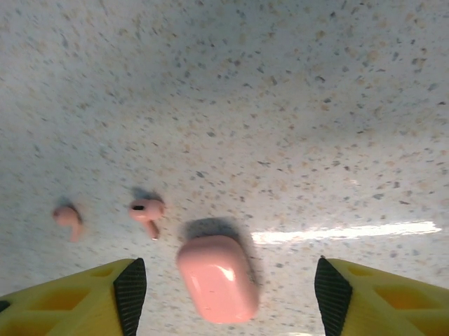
To move the pink earbud near (x=66, y=216) farther from the frame's centre, would a right or left pan of the camera help?
right
Which side of the pink earbud near (x=66, y=216) do I nudge, left or right, so it ends up closer to the middle of the image?
left
